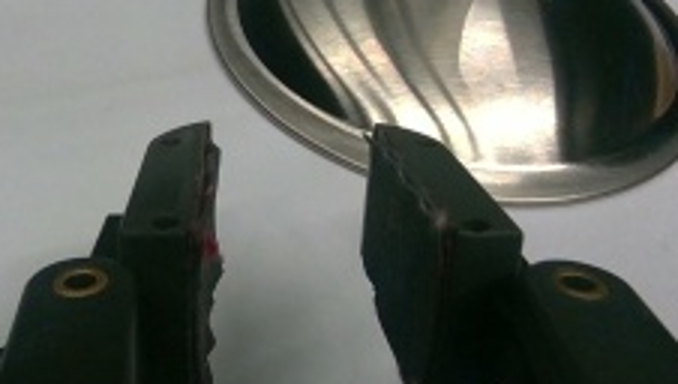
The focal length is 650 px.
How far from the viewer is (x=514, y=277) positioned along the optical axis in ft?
0.259

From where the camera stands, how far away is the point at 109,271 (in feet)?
0.231

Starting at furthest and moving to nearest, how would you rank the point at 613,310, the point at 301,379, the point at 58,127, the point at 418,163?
the point at 58,127
the point at 301,379
the point at 418,163
the point at 613,310

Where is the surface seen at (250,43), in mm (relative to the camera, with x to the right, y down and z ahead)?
(-25, -42, 181)

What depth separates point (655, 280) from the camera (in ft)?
0.514

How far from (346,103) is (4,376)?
5.01 inches

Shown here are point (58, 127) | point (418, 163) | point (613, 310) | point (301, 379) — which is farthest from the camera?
point (58, 127)

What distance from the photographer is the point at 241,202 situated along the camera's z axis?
151 millimetres

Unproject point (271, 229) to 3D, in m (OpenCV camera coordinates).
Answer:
(-0.016, 0.008, 0.148)

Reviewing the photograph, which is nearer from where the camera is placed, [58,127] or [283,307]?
[283,307]

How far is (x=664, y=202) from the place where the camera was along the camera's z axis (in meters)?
0.173

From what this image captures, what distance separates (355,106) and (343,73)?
1.2cm

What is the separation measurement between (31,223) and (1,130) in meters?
0.032

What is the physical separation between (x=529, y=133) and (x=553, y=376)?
116 millimetres

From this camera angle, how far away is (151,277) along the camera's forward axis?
0.073 m

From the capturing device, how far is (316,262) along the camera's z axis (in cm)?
14.4

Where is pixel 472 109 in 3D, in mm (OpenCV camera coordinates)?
(34, -22, 176)

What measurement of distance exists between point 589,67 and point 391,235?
4.77 inches

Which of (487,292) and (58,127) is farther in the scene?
(58,127)

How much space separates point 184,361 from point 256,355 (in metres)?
0.053

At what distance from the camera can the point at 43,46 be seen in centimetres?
17.5

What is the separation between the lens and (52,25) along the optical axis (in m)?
0.181

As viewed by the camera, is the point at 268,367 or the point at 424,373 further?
the point at 268,367
